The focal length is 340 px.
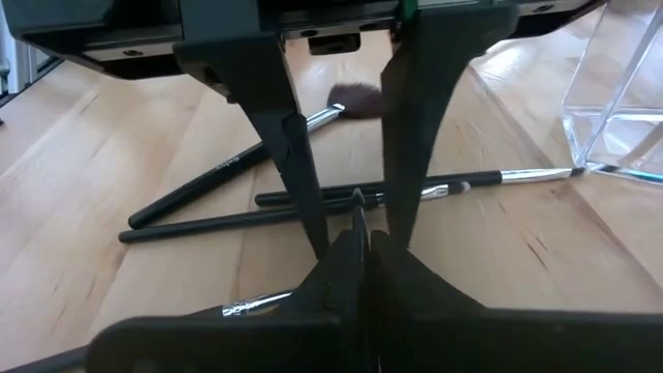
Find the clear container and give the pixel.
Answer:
(622, 104)

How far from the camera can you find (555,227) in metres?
0.127

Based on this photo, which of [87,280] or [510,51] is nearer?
[87,280]

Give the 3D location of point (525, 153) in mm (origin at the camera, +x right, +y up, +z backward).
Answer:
(93, 16, -159)

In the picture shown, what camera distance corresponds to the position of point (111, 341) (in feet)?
0.117

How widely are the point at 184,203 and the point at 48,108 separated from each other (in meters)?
0.170

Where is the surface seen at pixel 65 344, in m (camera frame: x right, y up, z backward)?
(-0.085, -0.050, -0.107)

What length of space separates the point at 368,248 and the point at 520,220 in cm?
7.4

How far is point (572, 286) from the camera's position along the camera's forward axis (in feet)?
0.357

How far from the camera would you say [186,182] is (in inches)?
6.07

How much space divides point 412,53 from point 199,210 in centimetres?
10.7

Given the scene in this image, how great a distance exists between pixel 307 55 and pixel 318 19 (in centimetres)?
16.8

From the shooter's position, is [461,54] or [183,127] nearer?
[461,54]

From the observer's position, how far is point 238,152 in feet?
0.580

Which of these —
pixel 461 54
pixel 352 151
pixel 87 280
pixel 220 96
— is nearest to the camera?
pixel 461 54

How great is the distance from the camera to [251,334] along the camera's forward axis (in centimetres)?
3.5

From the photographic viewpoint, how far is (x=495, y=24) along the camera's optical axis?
3.58 inches

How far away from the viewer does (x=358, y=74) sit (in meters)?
0.236
